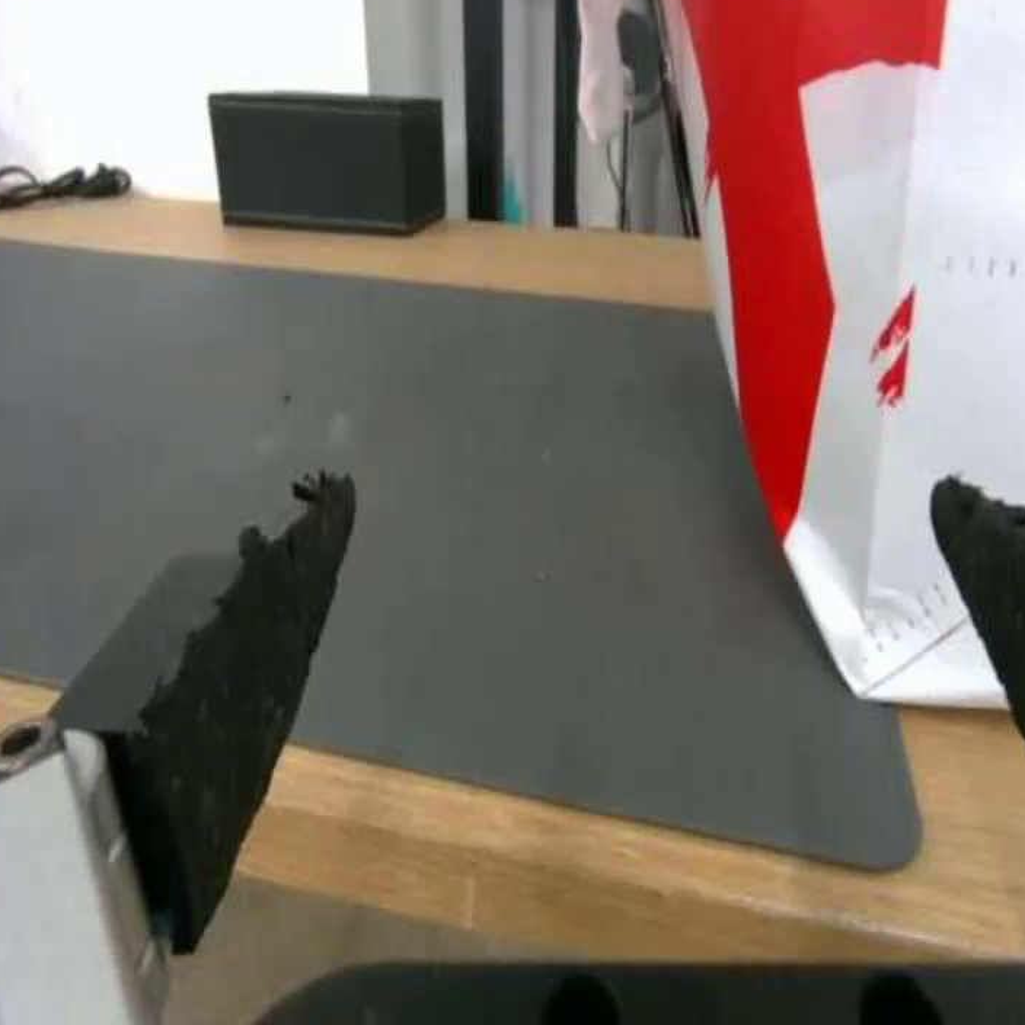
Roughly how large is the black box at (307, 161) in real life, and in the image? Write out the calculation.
Real size ~ 22.8 cm
Edge pixels: (216, 157), (443, 167)
Apparent size = sqrt((443 - 216)**2 + (167 - 157)**2) = 227 px
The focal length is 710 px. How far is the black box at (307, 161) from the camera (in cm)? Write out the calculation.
Distance from the camera = focal length * real size / apparent size = 710 * 22.8 / 227 = 71.3 cm
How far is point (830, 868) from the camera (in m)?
0.183
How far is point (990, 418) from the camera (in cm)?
18.3
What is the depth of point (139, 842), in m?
0.080
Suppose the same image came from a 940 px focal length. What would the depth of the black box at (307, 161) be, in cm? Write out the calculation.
Distance from the camera = focal length * real size / apparent size = 940 * 22.8 / 227 = 94.4 cm
